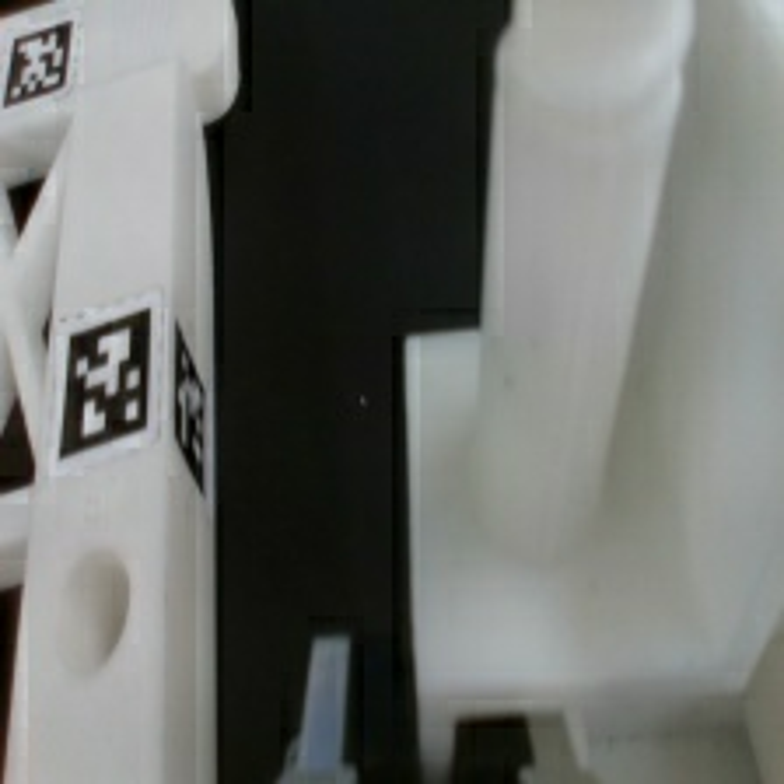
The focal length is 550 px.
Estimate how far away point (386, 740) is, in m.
0.093
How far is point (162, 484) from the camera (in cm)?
12.0
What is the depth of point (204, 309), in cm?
16.2
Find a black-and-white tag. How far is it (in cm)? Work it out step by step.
Pixel: (106, 362)
Opposite edges: (56, 381), (157, 385)
Size in the image = √((157 − 56)² + (385 − 381)²) = 101 px
Physical size ≈ 2.5 cm
Distance from the camera = focal length × physical size ÷ size in the image = 550 × 2.5 ÷ 101 = 13.6 cm
